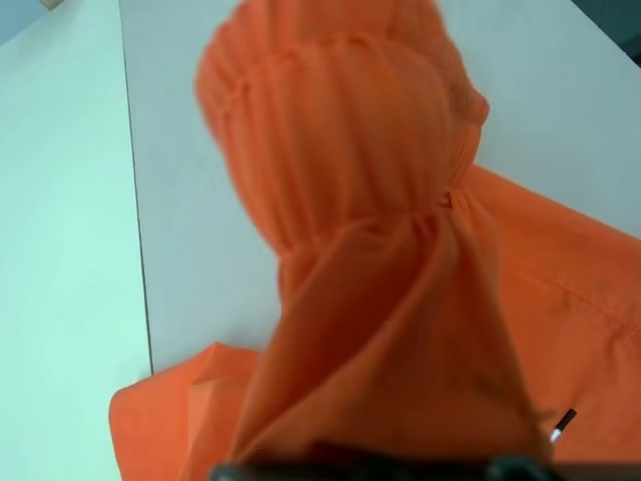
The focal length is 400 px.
Q1. How far is the surface at (151, 190) from where the picture was taken in m? Leave out the unit.
A1. 0.397

Q2. Hey, which is nearer the camera, the surface at (70, 17) or the surface at (362, 301)?
A2. surface at (362, 301)

Q3. How far does the surface at (575, 269) sit from the surface at (74, 287) in m? Leave out the unit.
A3. 0.431

Q4. I'm wondering how far the surface at (563, 83) is from the surface at (119, 232). [m] Leave out the unit.
A4. 0.397

Q5. What's the camera-distance offset of the surface at (74, 287) beyond the surface at (563, 83) in m? Leave out the unit.
A5. 0.143

Q6. Measure the surface at (70, 17) to the surface at (151, 190), straight line. [m] Leave out the unit.
A6. 0.433

Q7. Please verify whether the lens is less than 0.4 metres from the surface at (575, 269). Return a boolean.
A7. True

Q8. Give the depth of the surface at (119, 232) relative to the camera. [m] Leave out the unit.
A8. 0.397

